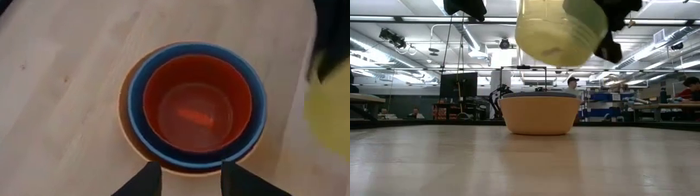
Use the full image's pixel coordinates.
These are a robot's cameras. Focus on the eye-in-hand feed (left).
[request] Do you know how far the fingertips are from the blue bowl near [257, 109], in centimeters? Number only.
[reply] 21.8
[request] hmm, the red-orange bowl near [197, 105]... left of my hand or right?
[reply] right
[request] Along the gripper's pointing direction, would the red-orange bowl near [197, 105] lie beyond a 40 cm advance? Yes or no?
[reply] no
